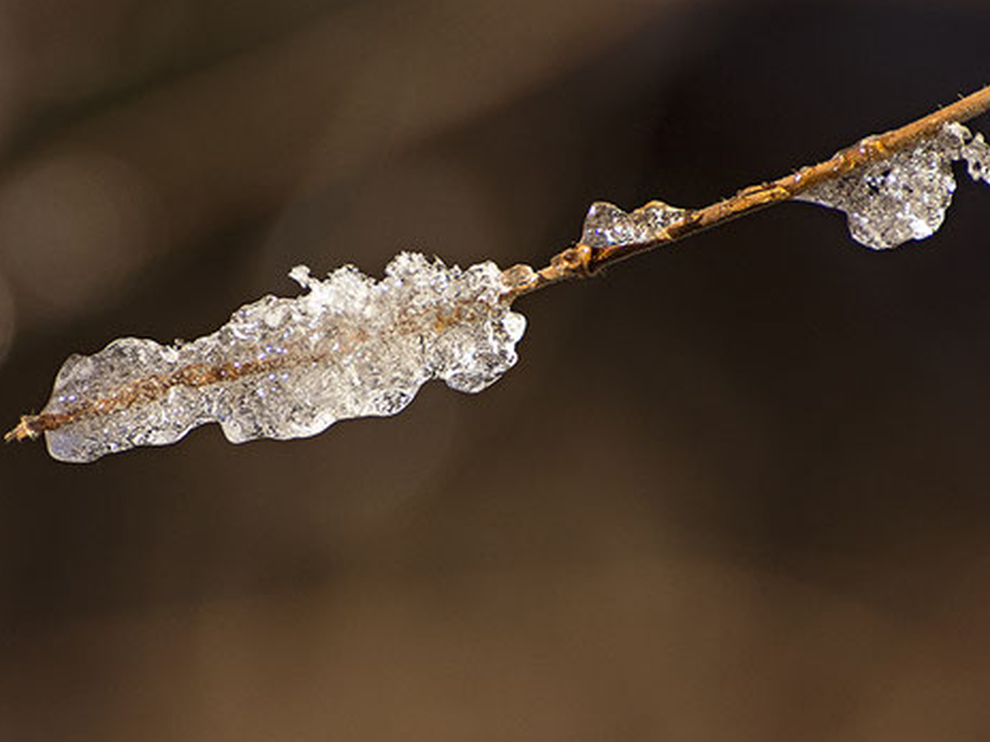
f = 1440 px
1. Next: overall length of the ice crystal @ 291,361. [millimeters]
Approximately 40 mm
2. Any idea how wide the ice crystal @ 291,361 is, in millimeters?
Approximately 12 mm
